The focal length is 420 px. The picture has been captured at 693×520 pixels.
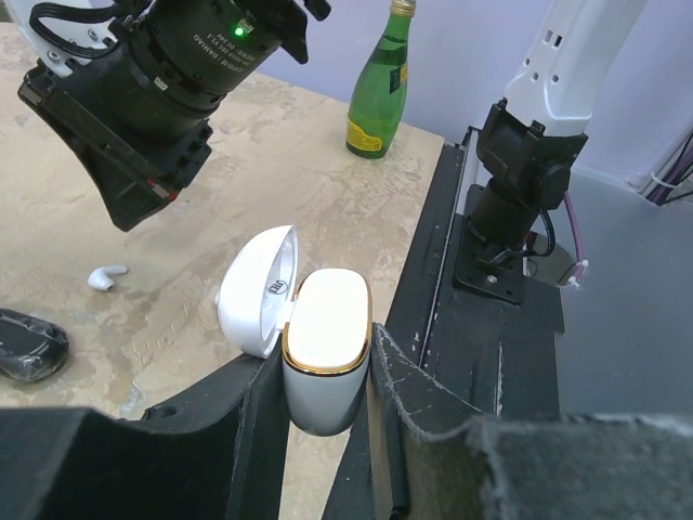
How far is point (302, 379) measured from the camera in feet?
0.331

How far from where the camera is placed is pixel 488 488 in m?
0.030

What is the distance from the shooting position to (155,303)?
0.330 meters

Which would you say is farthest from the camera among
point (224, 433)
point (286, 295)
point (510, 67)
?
point (510, 67)

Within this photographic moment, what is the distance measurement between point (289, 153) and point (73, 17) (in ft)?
1.029

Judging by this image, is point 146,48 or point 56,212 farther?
point 56,212

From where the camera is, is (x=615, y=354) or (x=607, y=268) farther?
(x=607, y=268)

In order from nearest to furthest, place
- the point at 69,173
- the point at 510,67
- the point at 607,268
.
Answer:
the point at 69,173
the point at 607,268
the point at 510,67

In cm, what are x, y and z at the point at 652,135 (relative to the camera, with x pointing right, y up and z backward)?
(44.5, 19.0, -62.1)

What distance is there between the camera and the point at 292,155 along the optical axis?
0.531 meters

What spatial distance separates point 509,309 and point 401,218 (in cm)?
15.8

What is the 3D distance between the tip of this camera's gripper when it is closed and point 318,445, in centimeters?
16.3

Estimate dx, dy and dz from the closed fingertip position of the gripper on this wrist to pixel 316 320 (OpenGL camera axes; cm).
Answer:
(-0.2, 0.9, 3.3)

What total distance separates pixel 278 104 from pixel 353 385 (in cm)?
59.5

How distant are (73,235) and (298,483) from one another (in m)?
0.282

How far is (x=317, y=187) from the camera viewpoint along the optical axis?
1.619ft

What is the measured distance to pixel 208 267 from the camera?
370 mm

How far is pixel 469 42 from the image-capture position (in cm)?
62.0

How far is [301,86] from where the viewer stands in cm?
73.1

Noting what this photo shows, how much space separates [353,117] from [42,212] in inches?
13.88

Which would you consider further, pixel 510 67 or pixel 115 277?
pixel 510 67

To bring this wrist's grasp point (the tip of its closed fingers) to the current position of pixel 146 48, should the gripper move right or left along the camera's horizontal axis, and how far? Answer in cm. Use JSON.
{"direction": "left", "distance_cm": 9.9}

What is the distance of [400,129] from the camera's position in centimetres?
65.8

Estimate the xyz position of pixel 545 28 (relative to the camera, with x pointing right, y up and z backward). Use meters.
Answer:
(0.149, 0.183, -0.325)

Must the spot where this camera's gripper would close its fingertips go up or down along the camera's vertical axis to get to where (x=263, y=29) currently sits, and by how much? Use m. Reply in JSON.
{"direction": "up", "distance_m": 0.141}

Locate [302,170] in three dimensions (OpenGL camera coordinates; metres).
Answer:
(-0.061, 0.112, -0.512)

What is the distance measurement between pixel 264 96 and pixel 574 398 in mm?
560
